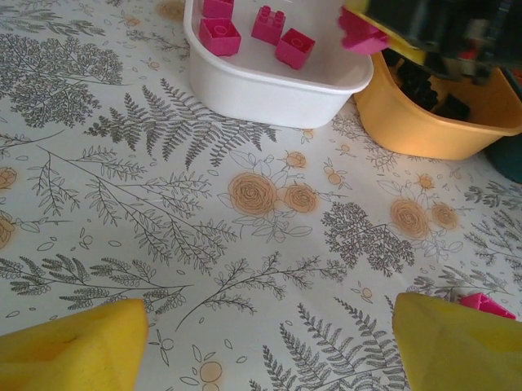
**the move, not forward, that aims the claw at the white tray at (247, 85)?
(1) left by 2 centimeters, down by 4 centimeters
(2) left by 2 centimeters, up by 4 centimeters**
2

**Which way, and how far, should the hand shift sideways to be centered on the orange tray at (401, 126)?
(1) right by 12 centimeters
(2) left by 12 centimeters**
1

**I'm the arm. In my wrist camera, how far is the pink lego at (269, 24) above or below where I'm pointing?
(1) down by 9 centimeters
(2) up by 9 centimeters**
2

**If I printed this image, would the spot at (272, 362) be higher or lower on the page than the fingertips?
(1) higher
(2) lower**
2

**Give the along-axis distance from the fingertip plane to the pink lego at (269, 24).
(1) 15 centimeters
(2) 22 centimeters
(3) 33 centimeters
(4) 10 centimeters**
3

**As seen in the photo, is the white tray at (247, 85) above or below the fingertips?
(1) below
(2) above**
2

